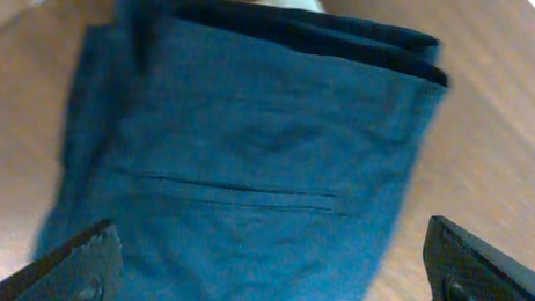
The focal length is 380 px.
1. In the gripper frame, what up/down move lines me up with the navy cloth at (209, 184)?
down by 9.8 cm
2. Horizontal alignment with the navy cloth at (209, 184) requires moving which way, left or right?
left
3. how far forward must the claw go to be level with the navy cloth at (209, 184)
14.7 cm
